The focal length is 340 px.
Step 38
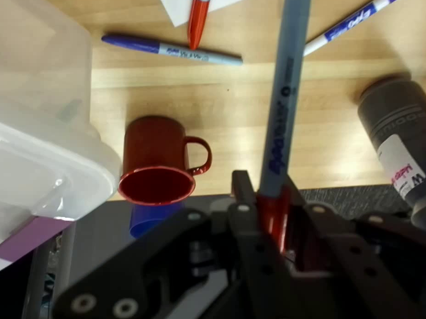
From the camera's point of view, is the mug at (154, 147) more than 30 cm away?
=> yes
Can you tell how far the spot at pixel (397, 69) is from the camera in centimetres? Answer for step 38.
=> 41.5 cm
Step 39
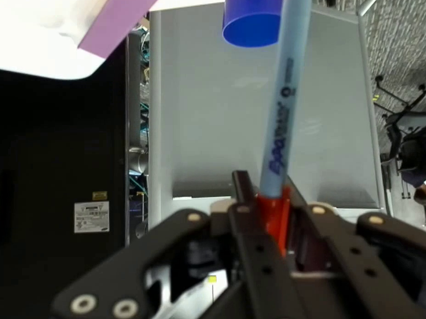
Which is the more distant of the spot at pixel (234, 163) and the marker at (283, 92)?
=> the spot at pixel (234, 163)
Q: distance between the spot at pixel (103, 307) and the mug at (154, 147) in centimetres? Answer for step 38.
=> 31.9 cm
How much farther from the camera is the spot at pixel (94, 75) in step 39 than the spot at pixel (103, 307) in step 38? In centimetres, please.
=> 75.2 cm
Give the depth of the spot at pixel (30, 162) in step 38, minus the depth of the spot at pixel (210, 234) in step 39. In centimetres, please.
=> 8.3 cm
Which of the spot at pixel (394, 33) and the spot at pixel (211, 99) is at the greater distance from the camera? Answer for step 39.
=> the spot at pixel (394, 33)
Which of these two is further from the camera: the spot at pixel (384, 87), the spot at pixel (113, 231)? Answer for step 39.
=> the spot at pixel (384, 87)
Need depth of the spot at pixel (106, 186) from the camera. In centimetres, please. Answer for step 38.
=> 22.9 cm
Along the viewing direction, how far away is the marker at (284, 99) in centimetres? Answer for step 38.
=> 12.8 cm
